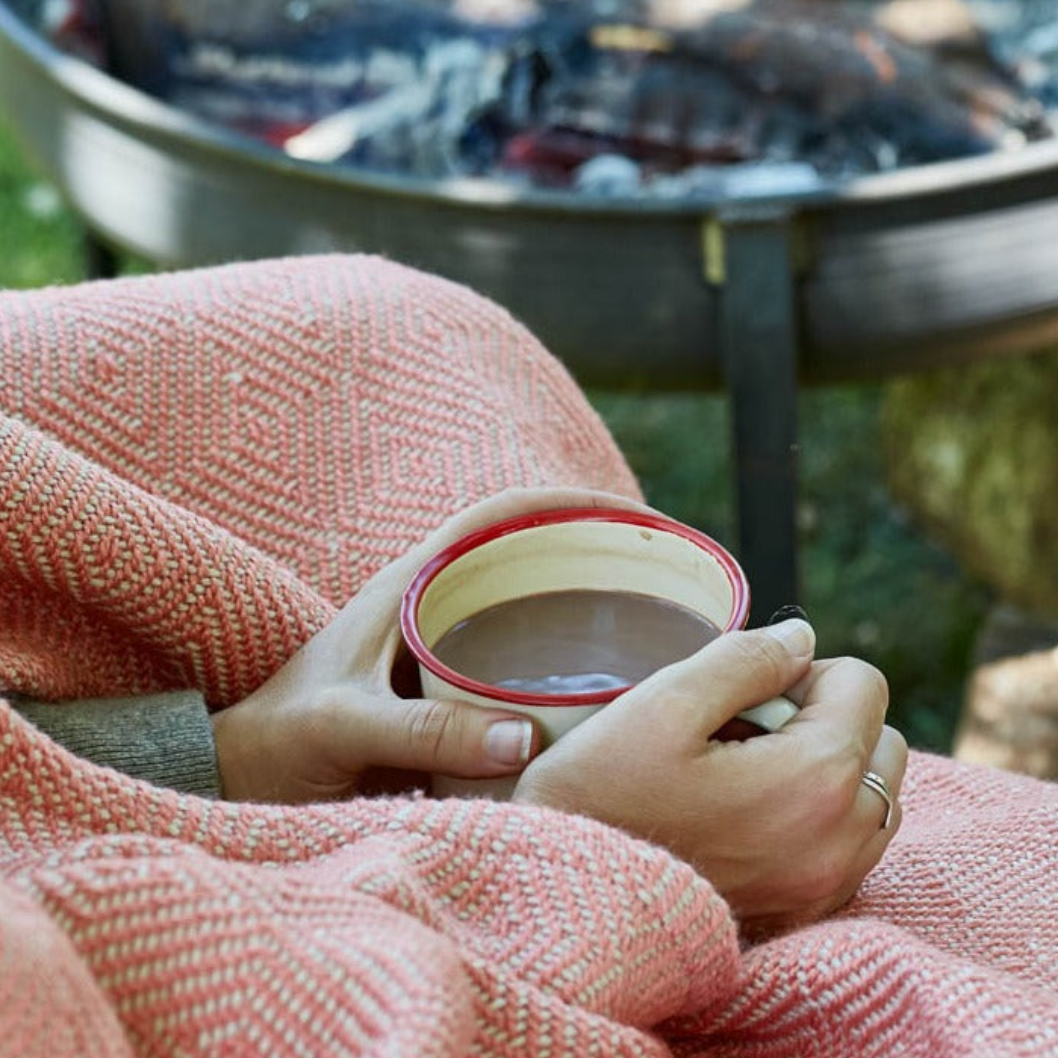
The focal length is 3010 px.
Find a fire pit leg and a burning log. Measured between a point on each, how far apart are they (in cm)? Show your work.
Fire pit leg: pixel (760, 389), depth ~ 114.9 cm
Burning log: pixel (535, 53), depth ~ 134.6 cm
Gap across the image ~ 18.1 cm
Depth gap = 134.6 - 114.9 = 19.7 cm
Total distance = sqrt(gap across the image**2 + depth gap**2) = sqrt(18.1**2 + 19.7**2) = 26.8 cm
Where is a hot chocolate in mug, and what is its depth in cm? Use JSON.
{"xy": [571, 618], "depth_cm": 77.2}
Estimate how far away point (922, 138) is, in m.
1.304
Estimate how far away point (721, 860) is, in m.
0.741
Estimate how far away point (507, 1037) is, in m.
0.662
